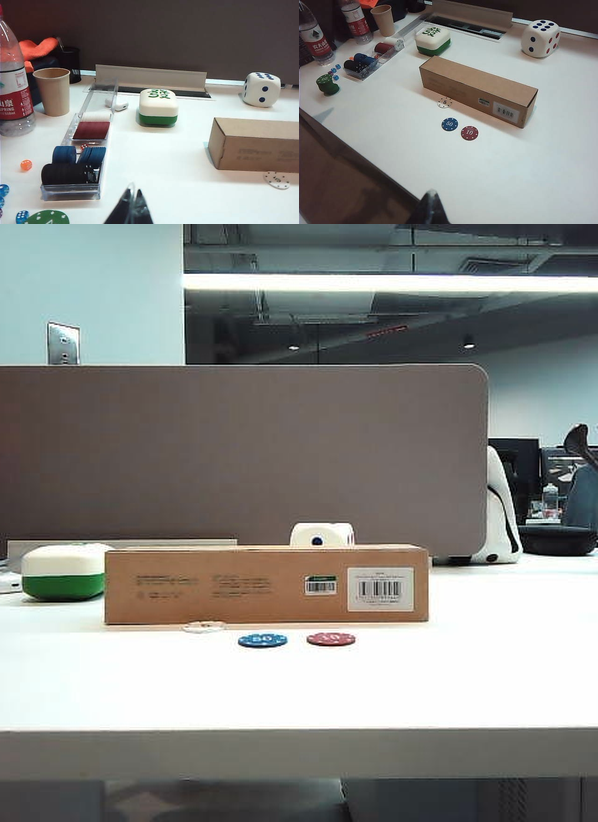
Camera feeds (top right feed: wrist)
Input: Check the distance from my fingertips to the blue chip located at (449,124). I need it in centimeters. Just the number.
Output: 40.1
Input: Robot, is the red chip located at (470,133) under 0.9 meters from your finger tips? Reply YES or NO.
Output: YES
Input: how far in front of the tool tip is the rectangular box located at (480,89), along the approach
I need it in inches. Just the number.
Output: 14.5
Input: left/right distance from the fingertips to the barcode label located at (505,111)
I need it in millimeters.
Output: right by 121
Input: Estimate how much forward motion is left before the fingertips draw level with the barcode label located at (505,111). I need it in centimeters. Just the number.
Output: 33.8
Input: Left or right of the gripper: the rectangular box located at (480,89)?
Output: right
